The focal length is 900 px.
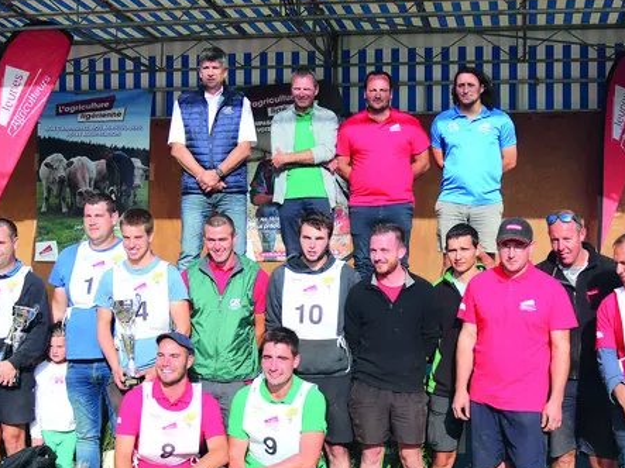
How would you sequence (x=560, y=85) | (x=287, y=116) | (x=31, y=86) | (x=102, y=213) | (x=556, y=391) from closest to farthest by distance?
(x=556, y=391), (x=102, y=213), (x=287, y=116), (x=31, y=86), (x=560, y=85)

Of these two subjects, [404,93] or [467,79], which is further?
[404,93]

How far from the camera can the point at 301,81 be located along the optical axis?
6251mm

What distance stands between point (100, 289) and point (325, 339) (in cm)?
136

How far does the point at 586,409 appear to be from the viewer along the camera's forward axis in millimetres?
4774

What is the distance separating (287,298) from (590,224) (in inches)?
288

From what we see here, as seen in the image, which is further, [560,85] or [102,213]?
[560,85]

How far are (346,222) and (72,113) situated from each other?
440cm

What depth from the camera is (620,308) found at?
448cm

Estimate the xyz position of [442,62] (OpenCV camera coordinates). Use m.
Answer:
(1.64, -2.16, 11.47)

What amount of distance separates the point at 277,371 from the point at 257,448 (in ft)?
1.55

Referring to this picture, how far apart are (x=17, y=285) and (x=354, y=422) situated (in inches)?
88.1

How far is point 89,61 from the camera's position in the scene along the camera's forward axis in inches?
489

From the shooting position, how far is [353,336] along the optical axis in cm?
495

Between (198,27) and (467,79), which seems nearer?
(467,79)

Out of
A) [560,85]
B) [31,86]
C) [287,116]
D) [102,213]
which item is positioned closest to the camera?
[102,213]

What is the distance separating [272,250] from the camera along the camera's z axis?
37.8ft

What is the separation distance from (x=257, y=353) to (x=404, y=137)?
1.95m

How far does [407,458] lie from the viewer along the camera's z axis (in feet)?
16.0

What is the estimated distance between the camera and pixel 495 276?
471 cm

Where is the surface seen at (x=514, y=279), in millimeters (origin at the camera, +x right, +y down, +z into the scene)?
(1041, 238, 4660)

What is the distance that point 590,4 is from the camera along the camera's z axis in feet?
34.3

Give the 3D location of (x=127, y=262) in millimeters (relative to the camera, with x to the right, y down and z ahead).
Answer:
(-1092, 171, 5301)
